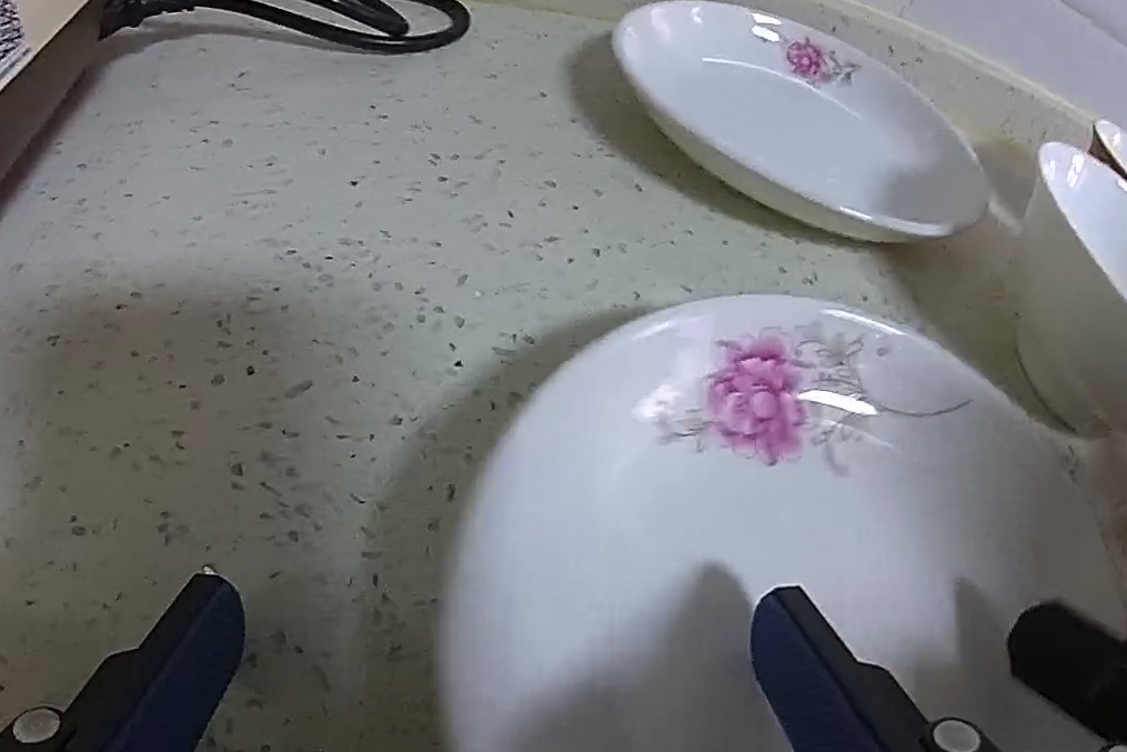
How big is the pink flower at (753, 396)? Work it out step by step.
True size ≈ 2.7 cm
Opposite edges: (743, 341), (765, 462)
Size in pixels = √((765 - 743)² + (462 - 341)²) = 123 px
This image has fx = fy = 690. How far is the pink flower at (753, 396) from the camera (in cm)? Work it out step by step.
Distance = focal length · true size / size in pixels = 690 · 2.7 / 123 = 15.1 cm
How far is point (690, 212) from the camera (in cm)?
20.1
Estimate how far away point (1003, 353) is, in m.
0.185
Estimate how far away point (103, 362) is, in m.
0.147
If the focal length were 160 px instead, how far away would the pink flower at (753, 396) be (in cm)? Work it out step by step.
Distance = focal length · true size / size in pixels = 160 · 2.7 / 123 = 3.5 cm
